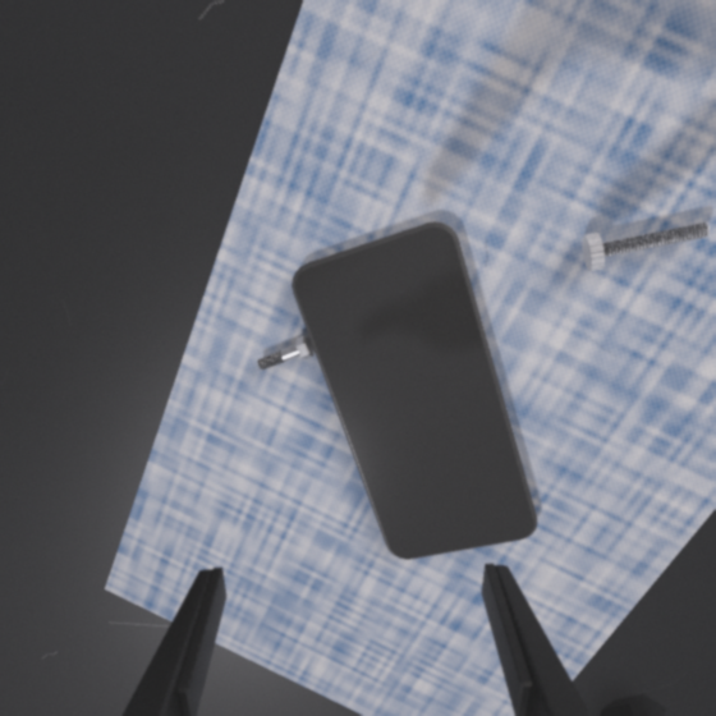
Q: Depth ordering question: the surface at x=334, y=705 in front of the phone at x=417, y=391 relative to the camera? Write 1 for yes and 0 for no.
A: 0
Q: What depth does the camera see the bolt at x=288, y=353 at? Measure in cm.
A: 24.3 cm
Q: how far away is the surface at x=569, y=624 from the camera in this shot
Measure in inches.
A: 10.7 in
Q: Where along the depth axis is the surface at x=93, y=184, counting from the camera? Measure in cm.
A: 24.3 cm
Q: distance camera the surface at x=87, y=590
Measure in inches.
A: 12.6 in
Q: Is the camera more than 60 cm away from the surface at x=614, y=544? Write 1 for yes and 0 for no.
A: 0
